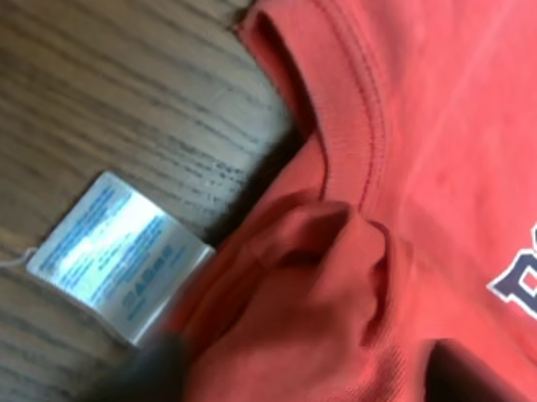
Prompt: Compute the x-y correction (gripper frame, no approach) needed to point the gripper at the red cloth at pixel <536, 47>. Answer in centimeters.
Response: Move the gripper 7.9 cm to the right and 3.4 cm up.

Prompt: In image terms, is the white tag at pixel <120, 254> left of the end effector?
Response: Yes.

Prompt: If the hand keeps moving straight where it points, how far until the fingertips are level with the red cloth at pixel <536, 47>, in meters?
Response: 0.108 m more.

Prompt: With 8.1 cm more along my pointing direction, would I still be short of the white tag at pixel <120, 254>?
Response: No.

